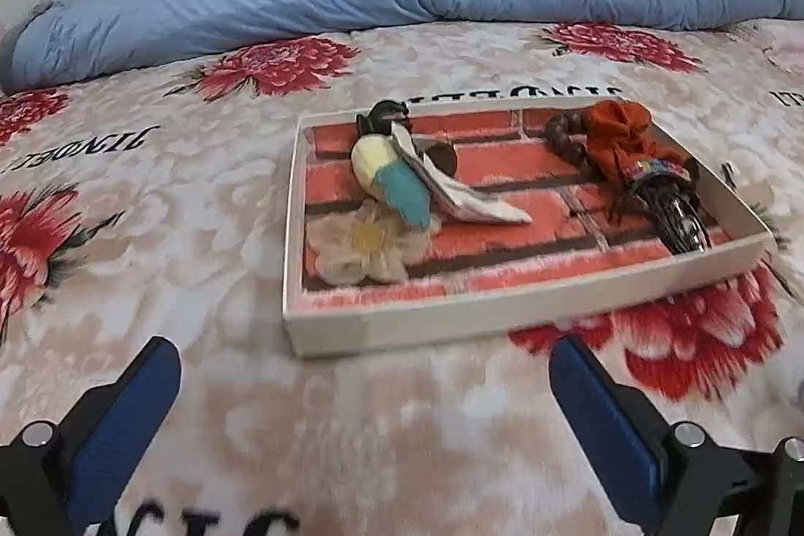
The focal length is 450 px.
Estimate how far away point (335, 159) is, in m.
0.395
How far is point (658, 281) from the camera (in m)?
0.222
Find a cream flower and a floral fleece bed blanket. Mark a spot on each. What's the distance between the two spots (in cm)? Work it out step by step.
Cream flower: at (368, 241), depth ≈ 27.1 cm
Floral fleece bed blanket: at (303, 515), depth ≈ 16.6 cm
Difference in the image plane ≈ 12.0 cm
Depth difference = 27.1 − 16.6 = 10.5 cm
Straight-line distance = √(difference in the image plane² + depth difference²) = √(12.0² + 10.5²) = 15.9 cm
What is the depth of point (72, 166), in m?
0.459
